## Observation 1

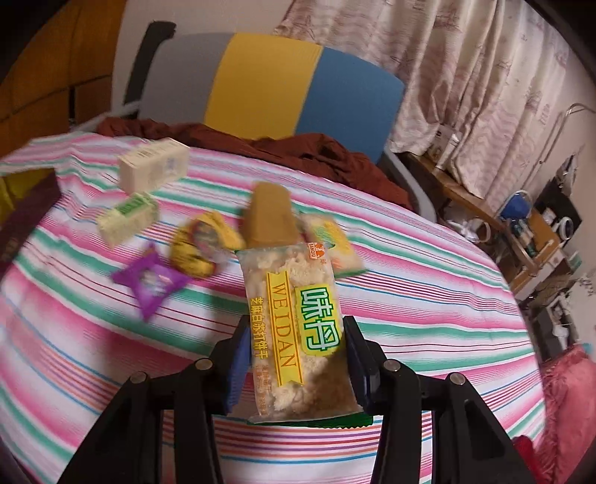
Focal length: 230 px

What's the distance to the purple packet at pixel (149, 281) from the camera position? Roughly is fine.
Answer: I'd estimate 15 cm.
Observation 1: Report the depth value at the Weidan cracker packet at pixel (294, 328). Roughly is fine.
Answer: About 10 cm from the camera.
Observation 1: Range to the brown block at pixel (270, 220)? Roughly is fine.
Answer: Estimated at 22 cm.
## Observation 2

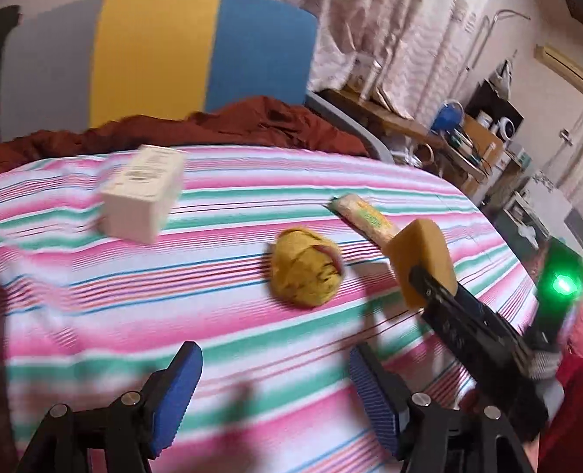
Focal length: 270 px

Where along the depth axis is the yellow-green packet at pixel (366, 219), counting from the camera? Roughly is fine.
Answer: I'd say 32 cm.
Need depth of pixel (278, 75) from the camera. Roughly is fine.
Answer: 83 cm, roughly.
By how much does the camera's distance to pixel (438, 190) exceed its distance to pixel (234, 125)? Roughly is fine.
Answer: 8 cm, approximately.
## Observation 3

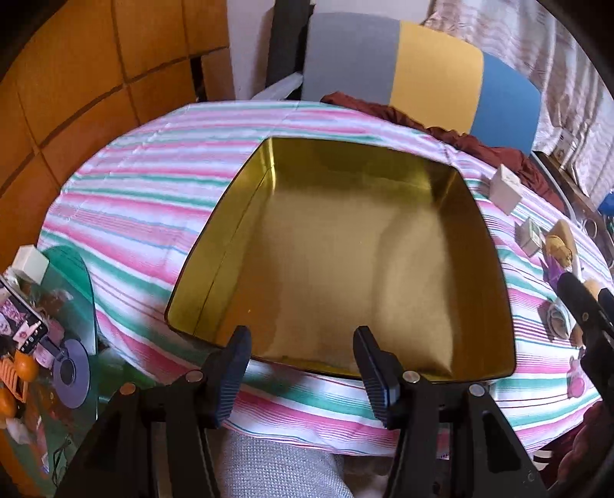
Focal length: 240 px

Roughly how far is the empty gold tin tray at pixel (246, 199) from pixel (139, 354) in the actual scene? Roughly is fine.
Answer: Just about 21 cm.
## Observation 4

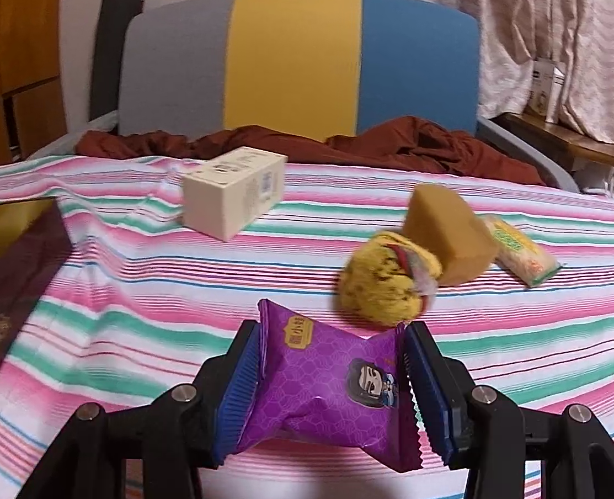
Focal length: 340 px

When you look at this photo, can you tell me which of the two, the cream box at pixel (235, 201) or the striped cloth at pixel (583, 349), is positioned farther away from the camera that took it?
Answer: The farther one is the cream box.
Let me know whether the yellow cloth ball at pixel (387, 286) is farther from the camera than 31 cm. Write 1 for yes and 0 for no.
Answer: 0
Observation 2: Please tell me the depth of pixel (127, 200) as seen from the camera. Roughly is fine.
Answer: Close to 18 cm.
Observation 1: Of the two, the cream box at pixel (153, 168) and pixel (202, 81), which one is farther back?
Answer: Pixel (202, 81) is farther.
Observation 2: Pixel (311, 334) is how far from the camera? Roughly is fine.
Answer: Close to 20 cm.
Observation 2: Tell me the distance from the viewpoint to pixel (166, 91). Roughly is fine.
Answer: Approximately 68 cm.
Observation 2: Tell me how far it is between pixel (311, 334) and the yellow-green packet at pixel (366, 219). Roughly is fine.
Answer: About 17 cm.
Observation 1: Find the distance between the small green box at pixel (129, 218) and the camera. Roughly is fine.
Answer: I'd say 18 cm.
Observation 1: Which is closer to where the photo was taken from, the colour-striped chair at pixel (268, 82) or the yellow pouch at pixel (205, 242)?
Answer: The yellow pouch is closer.
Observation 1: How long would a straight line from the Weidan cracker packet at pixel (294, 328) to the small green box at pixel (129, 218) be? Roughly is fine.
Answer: Estimated: 20 cm.
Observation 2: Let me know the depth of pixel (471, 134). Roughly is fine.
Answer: Roughly 167 cm from the viewpoint.
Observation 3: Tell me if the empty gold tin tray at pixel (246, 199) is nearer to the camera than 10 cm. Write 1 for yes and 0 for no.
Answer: 0
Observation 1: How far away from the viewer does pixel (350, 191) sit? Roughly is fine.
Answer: I'd estimate 41 cm.
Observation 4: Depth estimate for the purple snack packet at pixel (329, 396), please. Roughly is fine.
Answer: It's about 9 cm away.
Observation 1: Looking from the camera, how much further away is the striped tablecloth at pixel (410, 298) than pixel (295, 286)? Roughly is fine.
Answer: The gap is 15 cm.
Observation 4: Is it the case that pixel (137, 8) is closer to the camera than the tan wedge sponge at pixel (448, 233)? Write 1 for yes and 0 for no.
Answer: 0
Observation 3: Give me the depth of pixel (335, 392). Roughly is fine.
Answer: Somewhere near 16 cm.
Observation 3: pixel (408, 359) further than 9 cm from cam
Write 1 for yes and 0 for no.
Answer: 1
